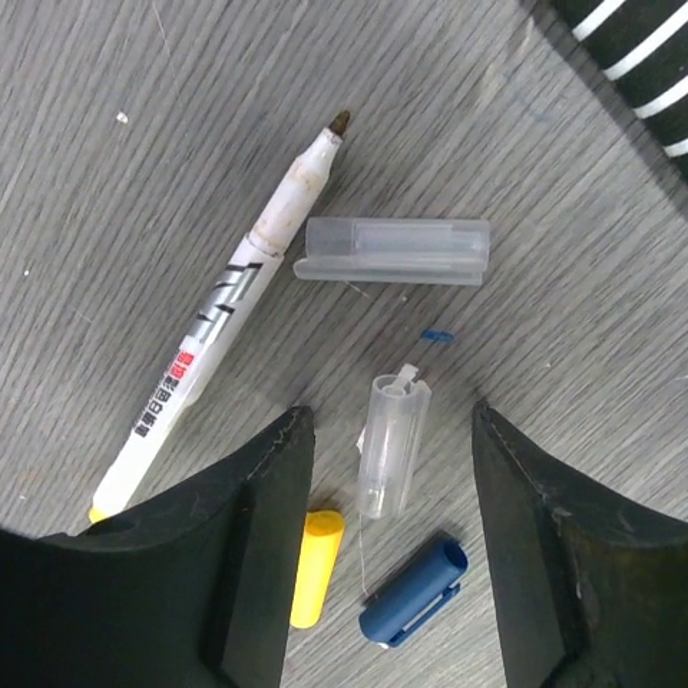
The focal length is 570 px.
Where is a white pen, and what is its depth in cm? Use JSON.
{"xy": [252, 265], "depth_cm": 12.4}
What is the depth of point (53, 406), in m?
0.154
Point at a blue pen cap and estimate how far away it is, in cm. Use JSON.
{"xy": [424, 588], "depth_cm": 16.4}
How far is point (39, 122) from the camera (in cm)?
12.2
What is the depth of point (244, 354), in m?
0.144
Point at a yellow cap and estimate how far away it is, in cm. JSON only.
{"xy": [323, 533], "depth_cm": 15.5}
